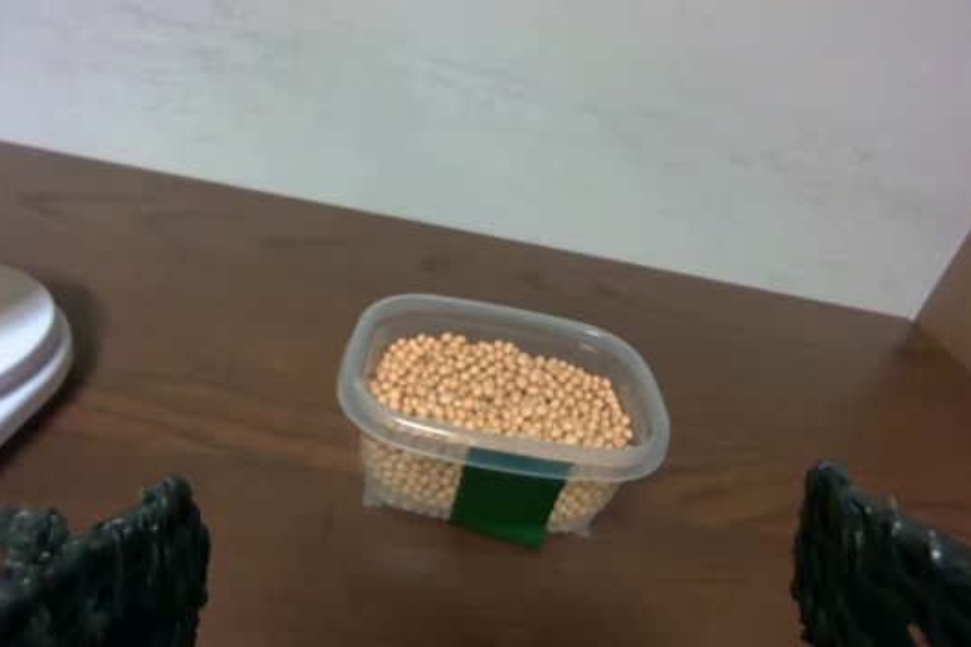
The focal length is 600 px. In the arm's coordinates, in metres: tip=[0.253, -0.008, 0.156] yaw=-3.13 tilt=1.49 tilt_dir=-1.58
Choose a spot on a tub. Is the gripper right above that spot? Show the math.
Tub: at (640, 451)
Spot straight below the gripper: below the picture
Gap right in the picture ≈ 0.086 m
Gap up in the picture ≈ 0.139 m
Picture right, in the arm's axes = (cos(yaw), sin(yaw)) = (cos(-3.13), sin(-3.13)) = (-1.000, -0.012)
Picture up, in the arm's axes = (-sin(yaw), cos(yaw)) = (0.012, -1.000)
Move = gap right * picture right + gap up * picture up = 0.086 * (-1.000, -0.012) + 0.139 * (0.012, -1.000) = (-0.084, -0.140) m
New position = tip + move = (0.253, -0.008) + (-0.084, -0.140) = (0.169, -0.148) m
Length of the move = sqrt((-0.084)^2 + (-0.140)^2) = 0.163 m
Lined up (within 0.02 m)? 0.163 >= 0.02, so no
